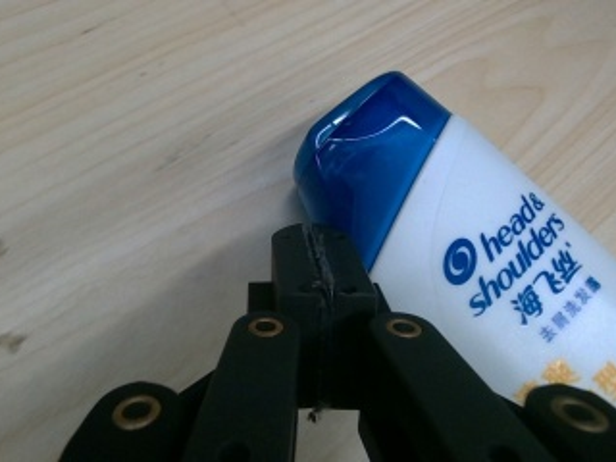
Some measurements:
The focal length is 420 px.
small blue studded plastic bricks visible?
no
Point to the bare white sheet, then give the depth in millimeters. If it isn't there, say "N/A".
N/A
